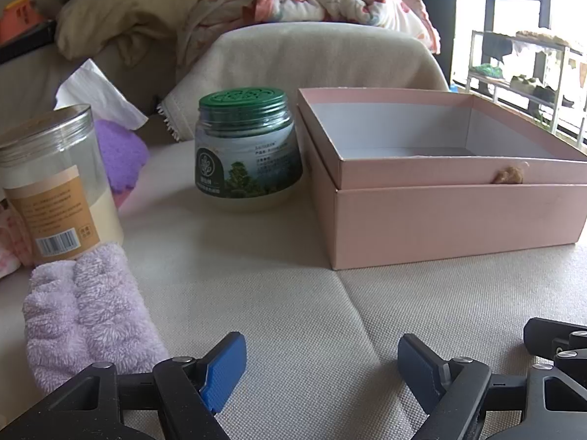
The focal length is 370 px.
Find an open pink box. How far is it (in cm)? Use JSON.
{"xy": [455, 220], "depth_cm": 20.4}
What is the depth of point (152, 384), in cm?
8.7
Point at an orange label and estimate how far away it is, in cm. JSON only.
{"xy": [58, 185], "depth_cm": 16.9}
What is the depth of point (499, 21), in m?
2.354
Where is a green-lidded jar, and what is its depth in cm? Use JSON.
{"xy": [246, 152], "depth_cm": 23.8}
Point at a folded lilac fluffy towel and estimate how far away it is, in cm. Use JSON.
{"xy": [87, 313], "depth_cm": 11.4}
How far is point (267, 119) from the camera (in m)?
0.237
